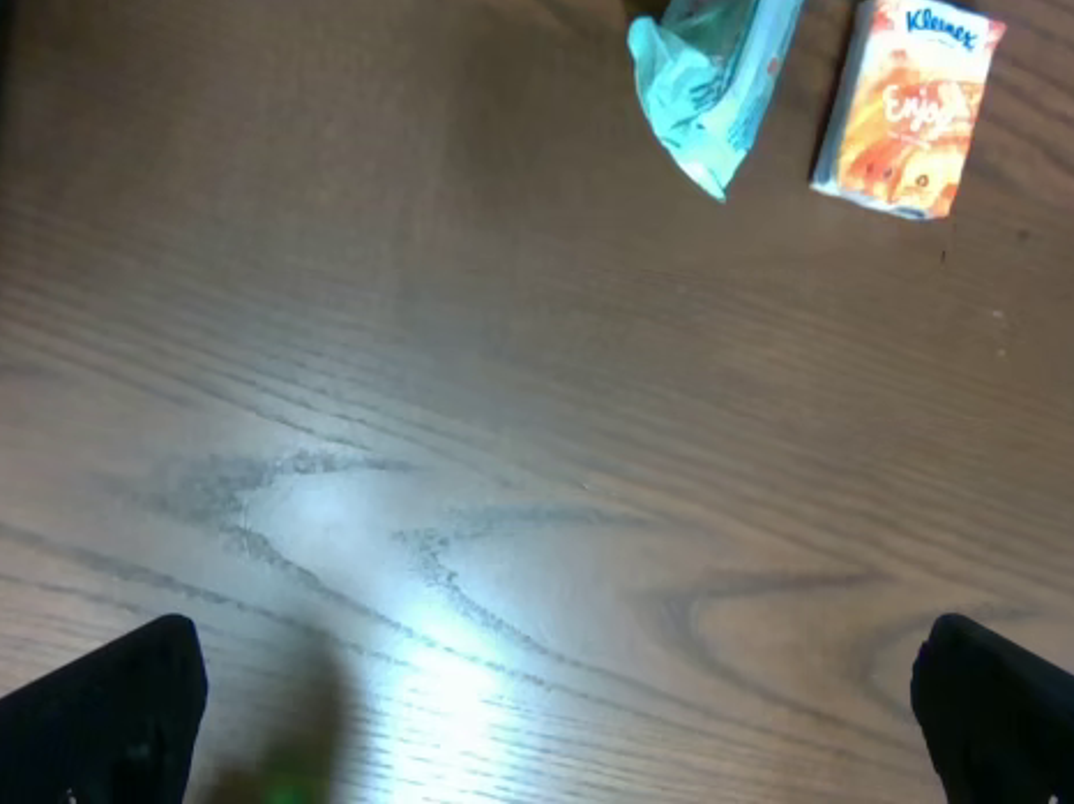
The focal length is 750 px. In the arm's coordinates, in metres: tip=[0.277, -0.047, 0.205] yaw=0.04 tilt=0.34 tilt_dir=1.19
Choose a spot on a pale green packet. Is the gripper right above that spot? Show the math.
Pale green packet: pixel (713, 51)
Where the gripper would land: (478, 396)
Error right in the picture ≈ 0.081 m
Error up in the picture ≈ 0.129 m
Picture right, in the arm's axes = (cos(yaw), sin(yaw)) = (cos(0.04), sin(0.04)) = (0.999, 0.040)
Picture up, in the arm's axes = (-sin(yaw), cos(yaw)) = (-0.040, 0.999)
Move = error right × picture right + error up × picture up = 0.081 × (0.999, 0.040) + 0.129 × (-0.040, 0.999) = (0.076, 0.132) m
New position = tip + move = (0.277, -0.047) + (0.076, 0.132) = (0.353, 0.085) m
Distance to move = √(0.076² + 0.132²) = 0.152 m
Lined up (within 0.02 m)? 0.152 ≥ 0.02, so no
